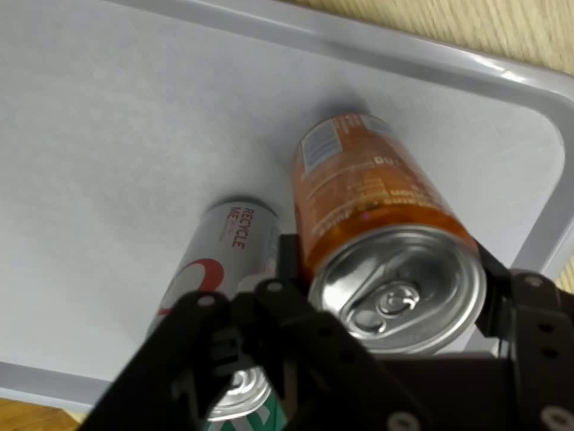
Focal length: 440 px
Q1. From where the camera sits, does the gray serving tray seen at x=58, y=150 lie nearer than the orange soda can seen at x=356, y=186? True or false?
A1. False.

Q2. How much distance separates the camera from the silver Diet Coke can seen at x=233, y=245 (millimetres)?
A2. 211 mm.

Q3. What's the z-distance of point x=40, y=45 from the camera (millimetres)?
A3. 220 mm.

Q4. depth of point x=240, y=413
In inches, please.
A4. 7.4 in.

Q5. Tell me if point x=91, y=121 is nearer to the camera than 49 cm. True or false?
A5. True.

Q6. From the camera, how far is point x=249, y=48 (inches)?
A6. 8.5 in.

